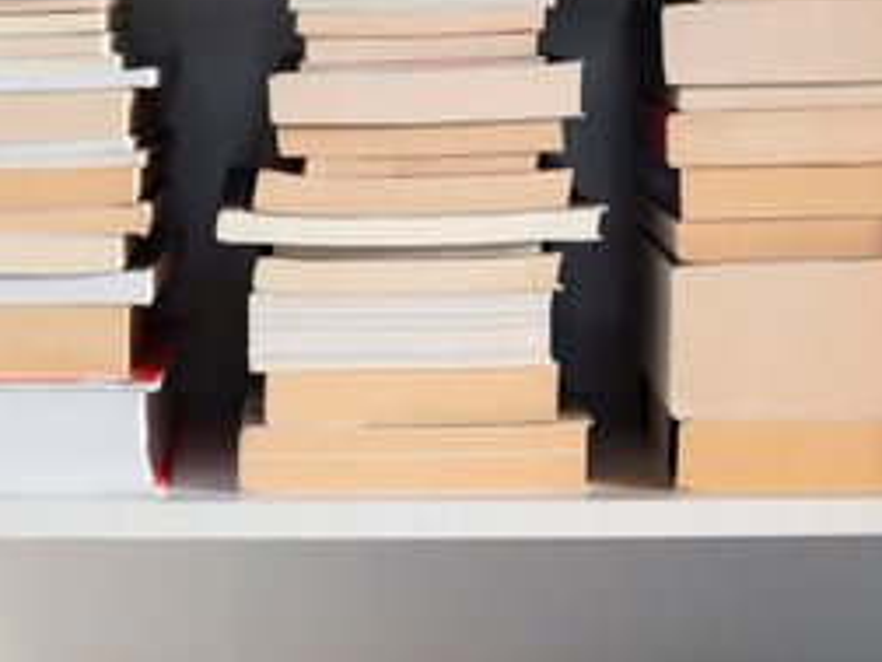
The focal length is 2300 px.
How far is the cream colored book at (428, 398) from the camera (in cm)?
131.2
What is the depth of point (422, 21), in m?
1.311
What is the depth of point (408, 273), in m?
1.307
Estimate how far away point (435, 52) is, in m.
1.313
